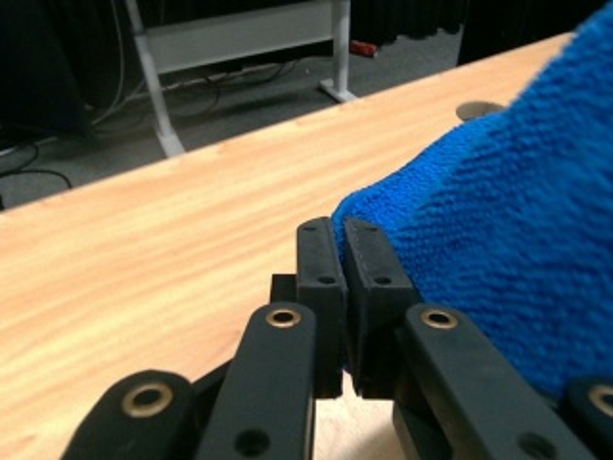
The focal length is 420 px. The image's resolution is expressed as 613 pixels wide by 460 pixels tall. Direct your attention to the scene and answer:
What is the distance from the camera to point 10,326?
21.6 cm

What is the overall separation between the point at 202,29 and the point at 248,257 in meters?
1.38

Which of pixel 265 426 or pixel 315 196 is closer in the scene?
pixel 265 426

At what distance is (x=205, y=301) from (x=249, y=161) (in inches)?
5.24

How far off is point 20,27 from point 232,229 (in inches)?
49.96

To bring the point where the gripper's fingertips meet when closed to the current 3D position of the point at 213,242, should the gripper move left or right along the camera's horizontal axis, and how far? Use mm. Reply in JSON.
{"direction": "left", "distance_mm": 65}

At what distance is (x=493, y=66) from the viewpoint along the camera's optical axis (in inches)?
17.33

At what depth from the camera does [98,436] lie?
1.98 inches

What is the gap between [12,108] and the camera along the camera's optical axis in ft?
4.51

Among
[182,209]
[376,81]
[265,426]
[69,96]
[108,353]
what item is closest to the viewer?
[265,426]

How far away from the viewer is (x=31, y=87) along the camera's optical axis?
1263mm

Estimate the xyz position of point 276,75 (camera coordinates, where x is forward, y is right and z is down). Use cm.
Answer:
(196.3, -14.2, -72.9)

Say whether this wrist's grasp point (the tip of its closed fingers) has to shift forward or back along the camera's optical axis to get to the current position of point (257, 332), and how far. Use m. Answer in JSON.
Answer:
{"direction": "back", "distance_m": 0.047}

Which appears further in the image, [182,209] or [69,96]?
[69,96]

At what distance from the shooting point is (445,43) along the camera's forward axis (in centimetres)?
225.9

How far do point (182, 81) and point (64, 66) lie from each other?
762 millimetres

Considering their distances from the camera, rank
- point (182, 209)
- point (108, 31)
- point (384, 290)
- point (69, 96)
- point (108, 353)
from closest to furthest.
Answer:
point (384, 290) < point (108, 353) < point (182, 209) < point (69, 96) < point (108, 31)

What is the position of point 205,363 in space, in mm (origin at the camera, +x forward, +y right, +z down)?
(200, -49, 64)

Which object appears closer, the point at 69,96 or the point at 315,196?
the point at 315,196

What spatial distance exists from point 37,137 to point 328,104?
1175 millimetres

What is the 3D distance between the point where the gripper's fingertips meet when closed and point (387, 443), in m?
0.10

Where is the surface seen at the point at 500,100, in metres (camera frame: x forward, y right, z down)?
(0.384, 0.178, -0.118)

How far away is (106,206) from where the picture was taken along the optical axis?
287 mm

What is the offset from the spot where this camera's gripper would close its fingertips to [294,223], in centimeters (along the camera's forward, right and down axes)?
(15.7, -1.5, -1.2)

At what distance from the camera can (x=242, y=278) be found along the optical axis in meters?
0.24

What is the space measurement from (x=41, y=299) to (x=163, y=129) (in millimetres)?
1356

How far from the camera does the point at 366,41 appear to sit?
7.102 feet
